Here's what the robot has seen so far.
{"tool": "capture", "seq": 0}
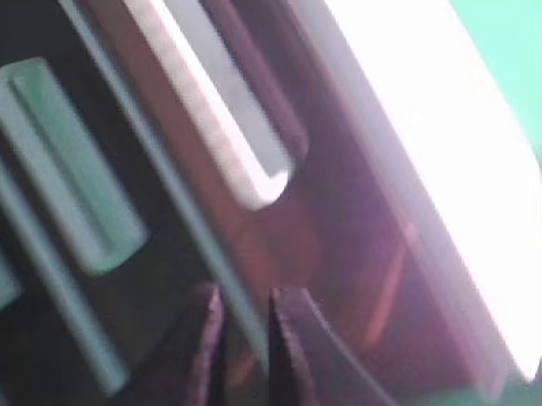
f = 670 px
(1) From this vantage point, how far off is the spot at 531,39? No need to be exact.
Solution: Roughly 448 mm
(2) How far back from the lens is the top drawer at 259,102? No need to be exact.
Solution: Roughly 286 mm
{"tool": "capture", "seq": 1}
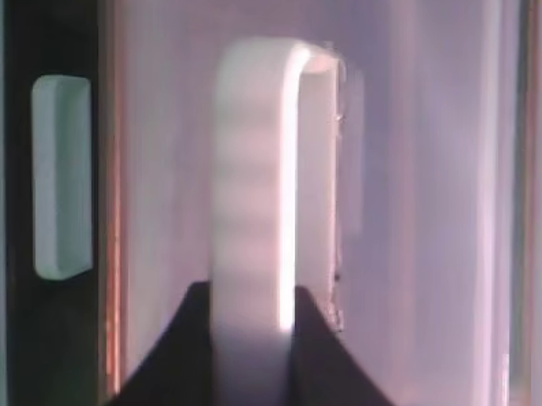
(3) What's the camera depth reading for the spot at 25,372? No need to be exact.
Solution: Roughly 367 mm
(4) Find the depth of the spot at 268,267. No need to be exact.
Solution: Roughly 94 mm
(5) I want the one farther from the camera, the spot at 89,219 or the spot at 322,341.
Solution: The spot at 89,219
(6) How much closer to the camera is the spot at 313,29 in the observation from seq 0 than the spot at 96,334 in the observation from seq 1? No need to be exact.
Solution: 88 mm
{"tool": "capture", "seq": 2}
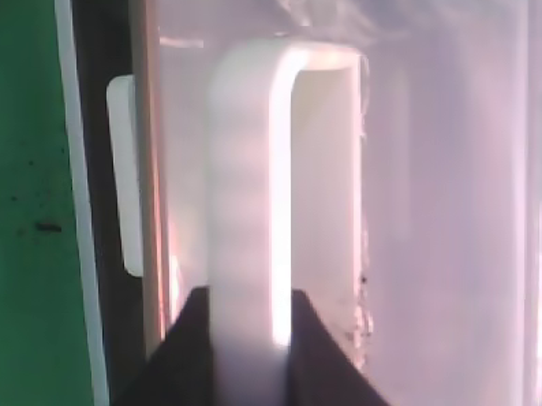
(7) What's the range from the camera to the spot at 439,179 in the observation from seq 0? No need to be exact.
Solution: Roughly 276 mm
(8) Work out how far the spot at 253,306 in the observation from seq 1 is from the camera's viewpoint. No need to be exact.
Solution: Roughly 95 mm
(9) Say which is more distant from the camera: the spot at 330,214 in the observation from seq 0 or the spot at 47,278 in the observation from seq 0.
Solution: The spot at 47,278 in the observation from seq 0
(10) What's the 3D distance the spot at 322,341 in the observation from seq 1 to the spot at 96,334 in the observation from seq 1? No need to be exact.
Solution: Roughly 273 mm
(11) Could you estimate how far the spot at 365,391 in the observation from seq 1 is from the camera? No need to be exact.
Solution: Roughly 85 mm
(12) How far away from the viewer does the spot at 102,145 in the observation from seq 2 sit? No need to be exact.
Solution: Roughly 361 mm
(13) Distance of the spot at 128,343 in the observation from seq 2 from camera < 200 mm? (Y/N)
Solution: N
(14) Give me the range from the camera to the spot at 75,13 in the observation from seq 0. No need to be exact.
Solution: Roughly 292 mm
